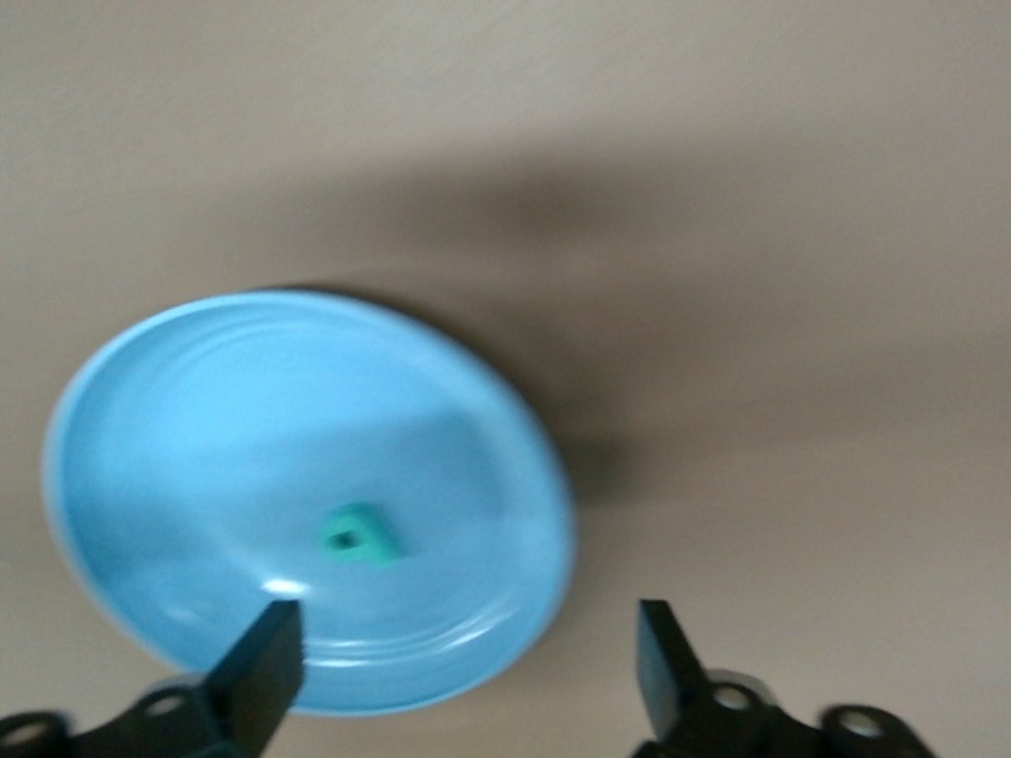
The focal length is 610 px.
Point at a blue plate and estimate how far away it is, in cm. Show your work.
Location: (176, 395)
Endpoints: (57, 403), (562, 595)
Apparent span = √((562 − 57)² + (595 − 403)²) = 540 px
True span ≈ 19.7 cm
Depth = focal length × true span ÷ apparent span = 610 × 19.7 ÷ 540 = 22.3 cm
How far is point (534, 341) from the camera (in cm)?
22.8
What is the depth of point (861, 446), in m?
0.243
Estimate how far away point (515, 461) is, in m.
0.235
